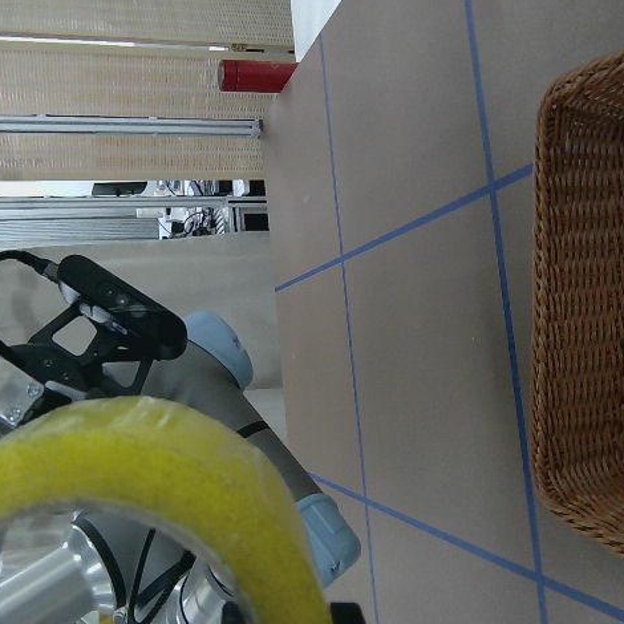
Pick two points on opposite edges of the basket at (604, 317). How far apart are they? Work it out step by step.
Physical size ≈ 34.3 cm
Edges: (596, 61), (596, 539)
Apparent size = 539 − 61 = 478 px
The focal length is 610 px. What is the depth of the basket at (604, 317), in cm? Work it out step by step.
Distance = focal length × physical size / apparent size = 610 × 34.3 / 478 = 43.8 cm
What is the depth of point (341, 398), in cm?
107.3
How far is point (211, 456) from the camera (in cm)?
10.6
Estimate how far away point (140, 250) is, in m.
1.98
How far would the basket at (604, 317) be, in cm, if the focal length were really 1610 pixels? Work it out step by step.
Distance = focal length × physical size / apparent size = 1610 × 34.3 / 478 = 115.5 cm
